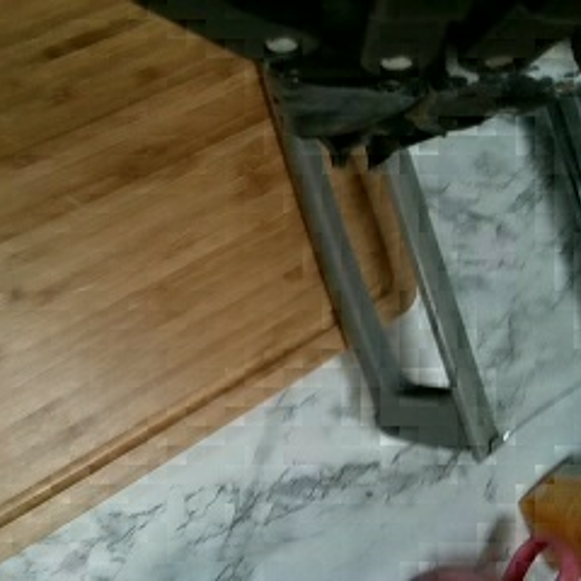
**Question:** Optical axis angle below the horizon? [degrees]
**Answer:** 67

